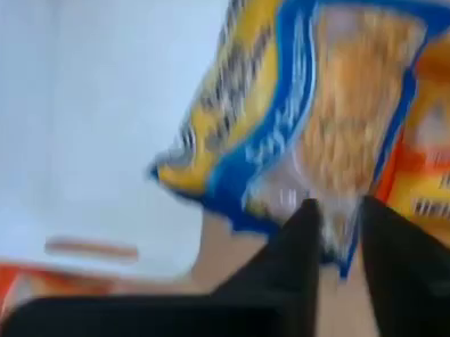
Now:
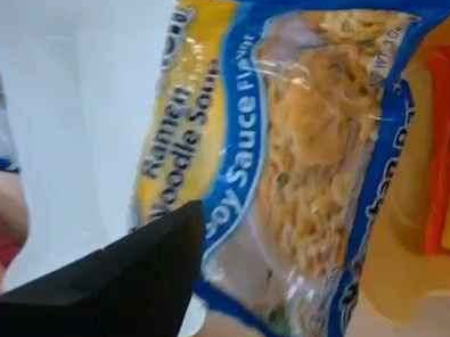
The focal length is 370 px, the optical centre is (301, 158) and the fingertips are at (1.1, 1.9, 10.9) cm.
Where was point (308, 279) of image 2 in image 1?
[341, 197]
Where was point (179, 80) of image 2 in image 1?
[239, 35]
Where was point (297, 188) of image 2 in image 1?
[336, 133]
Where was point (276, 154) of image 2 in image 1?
[321, 105]
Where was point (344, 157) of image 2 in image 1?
[375, 116]
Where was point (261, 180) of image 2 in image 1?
[306, 123]
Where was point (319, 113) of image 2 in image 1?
[363, 77]
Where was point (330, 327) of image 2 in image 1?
[352, 237]
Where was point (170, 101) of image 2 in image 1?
[229, 51]
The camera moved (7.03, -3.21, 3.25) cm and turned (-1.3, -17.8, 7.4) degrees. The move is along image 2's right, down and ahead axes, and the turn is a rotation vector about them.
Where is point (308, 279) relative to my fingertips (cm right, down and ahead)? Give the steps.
Match in image 1: (341, 197)
Lens distortion: small
Corrected for the turn = (341, 197) rotated by (1.3, 17.8, -7.4) degrees = (470, 178)
Disparity in x = 470 - 308 = 162 px
Pixels from centre = 470 - 301 = 169 px
Depth = (focal length × move right - pixels from centre × move ahead) / disparity = (370 × 7.03 - 169 × 3.25) / 162 = (2601.1 - 549.25) / 162 = 2051.85 / 162 = 12.7 cm
Right of the camera = (x - centre x) × depth / focal length = (308 - 301) × 12.7 / 370 = 0.2 cm
Down from the camera = (y - centre y) × depth / focal length = (279 - 158) × 12.7 / 370 = 4.2 cm
From the fingertips = (right, down, depth) - fingertips = (0.2, 4.2, 12.7) - (1.1, 1.9, 10.9) = (-0.9, 2.3, 1.8) cm
Between the fingers? no
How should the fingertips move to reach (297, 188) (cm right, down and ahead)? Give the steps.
Match in image 1: (336, 133)
Lens distortion: small
Corrected for the turn = (336, 133) rotated by (1.3, 17.8, -7.4) degrees = (455, 110)
Disparity in x = 455 - 297 = 158 px
Pixels from centre = 455 - 301 = 154 px
Depth = (focal length × move right - pixels from centre × move ahead) / disparity = (370 × 7.03 - 154 × 3.25) / 158 = (2601.1 - 500.5) / 158 = 2100.6 / 158 = 13.3 cm
Right of the camera = (x - centre x) × depth / focal length = (297 - 301) × 13.3 / 370 = -0.1 cm
Down from the camera = (y - centre y) × depth / focal length = (188 - 158) × 13.3 / 370 = 1.1 cm
From the fingertips = (right, down, depth) - fingertips = (-0.1, 1.1, 13.3) - (1.1, 1.9, 10.9) = (-1.2, -0.8, 2.4) cm
Between the fingers? no
